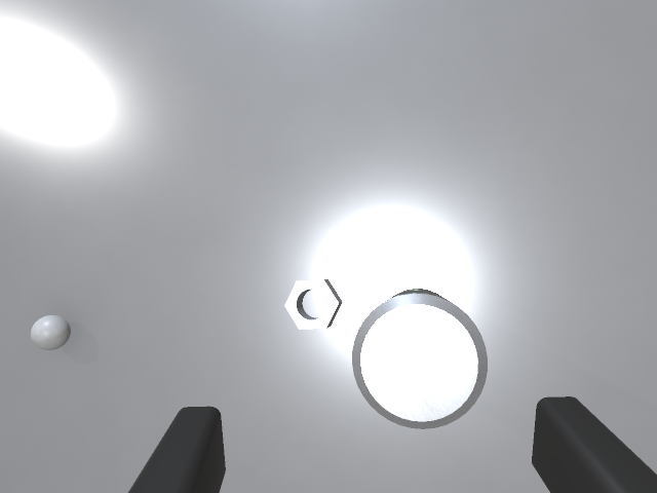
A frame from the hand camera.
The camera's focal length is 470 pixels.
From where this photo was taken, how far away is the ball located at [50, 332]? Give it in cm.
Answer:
34.1 centimetres
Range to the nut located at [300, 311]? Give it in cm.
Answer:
31.9 centimetres
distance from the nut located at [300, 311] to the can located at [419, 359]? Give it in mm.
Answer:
145 millimetres
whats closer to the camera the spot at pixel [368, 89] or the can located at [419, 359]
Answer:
The can located at [419, 359]
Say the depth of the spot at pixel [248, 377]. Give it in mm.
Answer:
335 millimetres
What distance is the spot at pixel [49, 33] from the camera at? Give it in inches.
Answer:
15.2 inches
